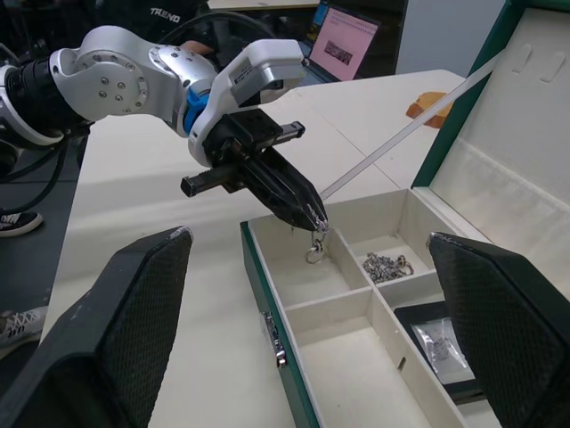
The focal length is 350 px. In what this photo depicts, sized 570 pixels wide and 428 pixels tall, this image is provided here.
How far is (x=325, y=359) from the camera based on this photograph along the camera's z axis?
10.48 inches

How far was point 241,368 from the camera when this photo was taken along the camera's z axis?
26.2 centimetres

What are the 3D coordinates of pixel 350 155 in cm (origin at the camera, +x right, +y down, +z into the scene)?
(10.0, -8.6, 52.0)

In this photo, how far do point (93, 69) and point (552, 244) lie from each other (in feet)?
1.238

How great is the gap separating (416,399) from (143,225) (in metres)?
0.319

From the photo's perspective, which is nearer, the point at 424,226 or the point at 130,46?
the point at 130,46

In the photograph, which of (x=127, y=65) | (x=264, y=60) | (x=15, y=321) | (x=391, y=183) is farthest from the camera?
(x=15, y=321)

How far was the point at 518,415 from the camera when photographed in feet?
0.218

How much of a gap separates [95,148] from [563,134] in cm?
56.7

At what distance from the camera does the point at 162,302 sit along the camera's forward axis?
0.078 m

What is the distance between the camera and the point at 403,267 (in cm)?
33.5

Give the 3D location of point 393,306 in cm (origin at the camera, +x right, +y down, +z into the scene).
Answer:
(9.2, 7.8, 29.1)

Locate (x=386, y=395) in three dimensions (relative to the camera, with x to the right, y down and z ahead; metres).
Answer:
(0.073, 0.129, 0.244)

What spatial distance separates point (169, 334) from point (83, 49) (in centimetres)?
26.2

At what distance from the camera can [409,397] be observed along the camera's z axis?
0.243 meters

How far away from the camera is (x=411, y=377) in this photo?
24.0 centimetres

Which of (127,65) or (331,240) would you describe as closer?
(127,65)

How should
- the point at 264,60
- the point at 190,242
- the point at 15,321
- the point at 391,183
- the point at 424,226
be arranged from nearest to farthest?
the point at 190,242
the point at 264,60
the point at 424,226
the point at 391,183
the point at 15,321

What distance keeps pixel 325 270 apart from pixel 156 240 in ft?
0.874

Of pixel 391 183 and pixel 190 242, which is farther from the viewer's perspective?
pixel 391 183

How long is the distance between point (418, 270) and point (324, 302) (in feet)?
0.404

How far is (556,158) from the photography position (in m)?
0.264

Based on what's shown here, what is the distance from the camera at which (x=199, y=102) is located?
269mm
